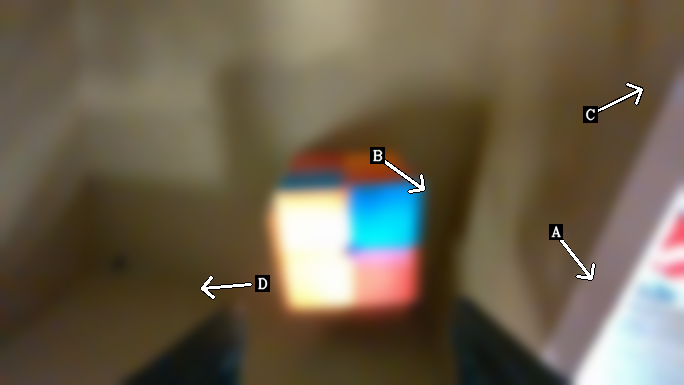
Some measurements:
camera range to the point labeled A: 8 centimeters
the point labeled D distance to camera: 19 centimeters
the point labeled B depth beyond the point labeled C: 10 centimeters
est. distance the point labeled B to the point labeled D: 13 centimeters
